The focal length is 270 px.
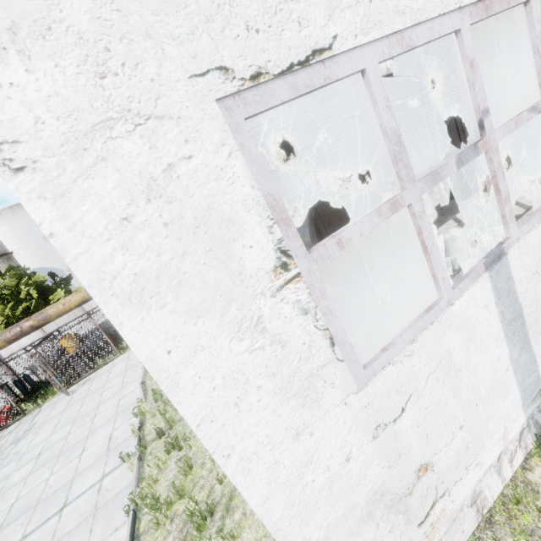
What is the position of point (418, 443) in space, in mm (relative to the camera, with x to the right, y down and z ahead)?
(1474, 1727, 2703)

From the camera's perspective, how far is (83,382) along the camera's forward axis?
15062 mm

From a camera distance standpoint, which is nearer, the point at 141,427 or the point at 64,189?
the point at 64,189

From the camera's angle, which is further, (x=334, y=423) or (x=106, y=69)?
(x=334, y=423)

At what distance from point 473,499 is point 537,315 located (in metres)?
2.36

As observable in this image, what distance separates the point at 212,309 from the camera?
5.84 ft

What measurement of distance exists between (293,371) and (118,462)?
8259mm

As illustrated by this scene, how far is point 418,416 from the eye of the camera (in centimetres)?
268

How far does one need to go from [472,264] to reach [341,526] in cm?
292

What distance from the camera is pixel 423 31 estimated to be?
7.84ft

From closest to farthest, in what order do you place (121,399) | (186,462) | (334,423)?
(334,423)
(186,462)
(121,399)

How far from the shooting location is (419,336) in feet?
8.58

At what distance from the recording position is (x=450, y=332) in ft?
9.14

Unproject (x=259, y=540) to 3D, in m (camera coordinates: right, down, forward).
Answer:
(-0.16, 4.17, 4.18)

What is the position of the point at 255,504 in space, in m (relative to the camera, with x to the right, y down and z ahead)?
(-0.11, 1.74, 2.01)

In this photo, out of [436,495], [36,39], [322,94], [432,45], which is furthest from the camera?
[432,45]

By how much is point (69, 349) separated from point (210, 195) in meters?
18.4

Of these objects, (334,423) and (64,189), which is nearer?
(64,189)

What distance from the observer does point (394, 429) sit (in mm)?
2553

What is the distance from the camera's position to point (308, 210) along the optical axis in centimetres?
958

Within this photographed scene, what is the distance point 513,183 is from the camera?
37.3 ft

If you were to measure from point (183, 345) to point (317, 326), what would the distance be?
3.29 ft

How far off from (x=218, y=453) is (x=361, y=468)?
54.7 inches
